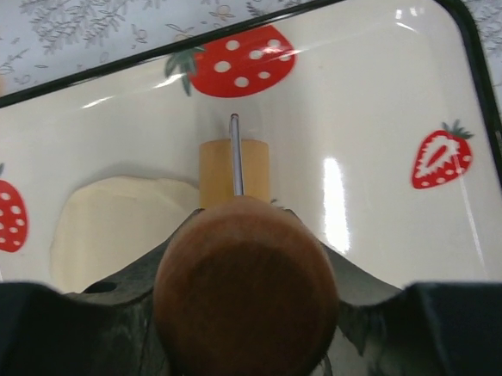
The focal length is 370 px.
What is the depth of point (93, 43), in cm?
24.9
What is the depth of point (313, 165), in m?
0.232
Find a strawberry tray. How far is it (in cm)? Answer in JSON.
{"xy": [362, 94], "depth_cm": 22.7}
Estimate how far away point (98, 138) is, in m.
0.248
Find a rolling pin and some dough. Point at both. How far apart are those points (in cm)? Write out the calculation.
Rolling pin: at (245, 294), depth ≈ 6.5 cm
Dough: at (124, 212), depth ≈ 24.7 cm
Difference across the image ≈ 8.1 cm
Depth difference = 24.7 - 6.5 = 18.2 cm
Distance = √(difference across the image² + depth difference²) = √(8.1² + 18.2²) = 19.9 cm
